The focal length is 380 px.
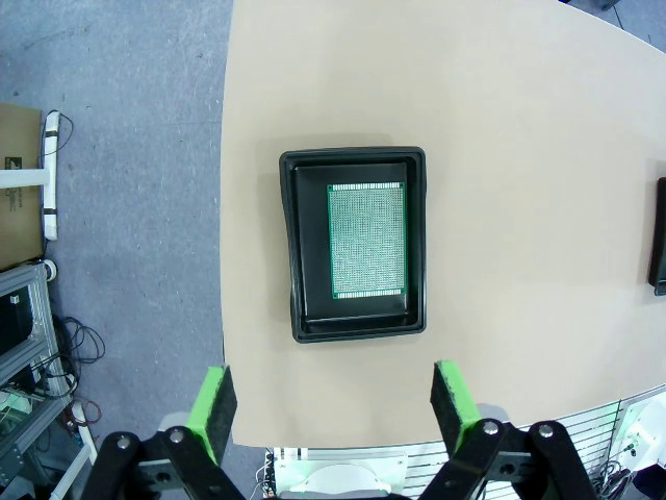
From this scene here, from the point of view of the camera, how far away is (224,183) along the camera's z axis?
0.368 meters

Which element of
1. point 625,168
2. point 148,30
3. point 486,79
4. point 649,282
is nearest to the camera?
point 486,79

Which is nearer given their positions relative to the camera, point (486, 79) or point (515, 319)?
point (486, 79)

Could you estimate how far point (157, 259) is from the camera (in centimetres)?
124.5

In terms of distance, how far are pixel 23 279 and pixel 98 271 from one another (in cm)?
31.0

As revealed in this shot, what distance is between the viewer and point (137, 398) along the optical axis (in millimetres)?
1350

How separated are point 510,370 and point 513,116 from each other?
1.039 ft

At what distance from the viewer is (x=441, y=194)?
0.387 meters

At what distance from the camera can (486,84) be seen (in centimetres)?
36.7

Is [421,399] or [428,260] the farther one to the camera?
[421,399]

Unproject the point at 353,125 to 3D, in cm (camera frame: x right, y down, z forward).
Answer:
(2.0, -13.2, 36.6)

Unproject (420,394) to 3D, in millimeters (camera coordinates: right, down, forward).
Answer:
(108, 171, 433)

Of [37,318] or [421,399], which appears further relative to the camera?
[37,318]

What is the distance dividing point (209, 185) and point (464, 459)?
1.246 metres

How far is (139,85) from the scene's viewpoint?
3.644 ft

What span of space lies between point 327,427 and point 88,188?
4.089ft

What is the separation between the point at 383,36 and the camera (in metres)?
0.349

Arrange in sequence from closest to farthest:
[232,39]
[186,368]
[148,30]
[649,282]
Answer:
[232,39] → [649,282] → [148,30] → [186,368]

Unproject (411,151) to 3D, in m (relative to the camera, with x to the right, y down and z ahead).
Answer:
(0.074, -0.098, 0.342)

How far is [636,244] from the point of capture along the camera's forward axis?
0.423 metres

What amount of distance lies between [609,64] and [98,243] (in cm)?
153.1

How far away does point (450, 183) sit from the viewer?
0.385m

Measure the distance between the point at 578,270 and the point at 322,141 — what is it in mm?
362
